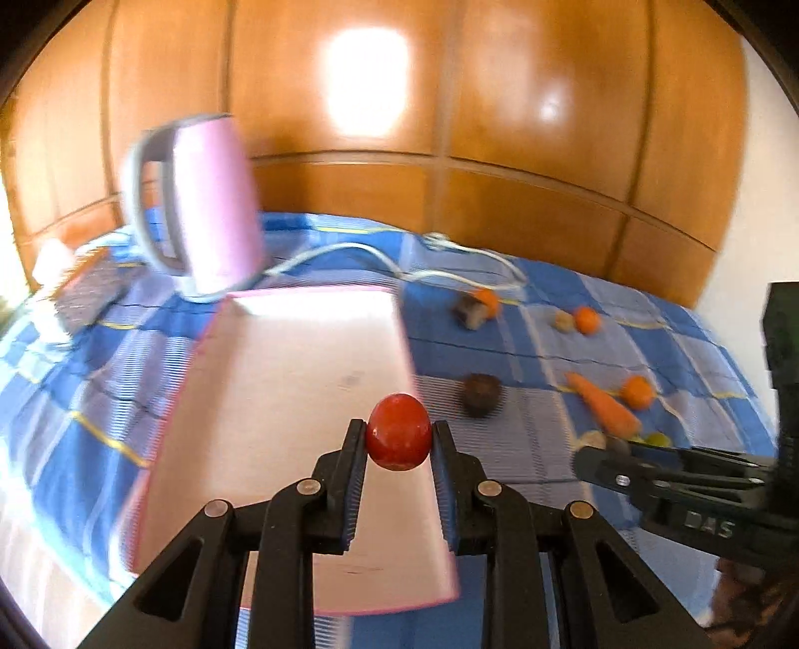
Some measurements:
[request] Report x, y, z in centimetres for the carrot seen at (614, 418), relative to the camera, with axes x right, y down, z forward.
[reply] (20.1, 6.5, 22.6)
